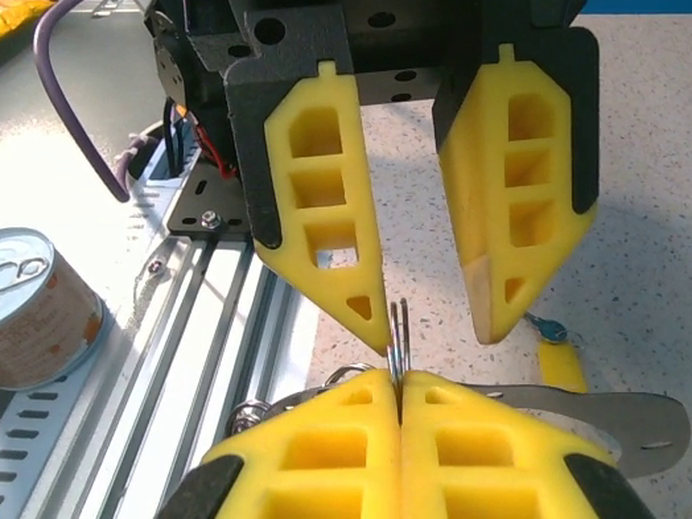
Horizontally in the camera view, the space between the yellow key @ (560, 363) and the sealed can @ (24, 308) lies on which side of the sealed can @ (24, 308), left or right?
right
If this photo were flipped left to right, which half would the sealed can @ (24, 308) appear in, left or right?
right
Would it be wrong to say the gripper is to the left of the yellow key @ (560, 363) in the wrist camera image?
no
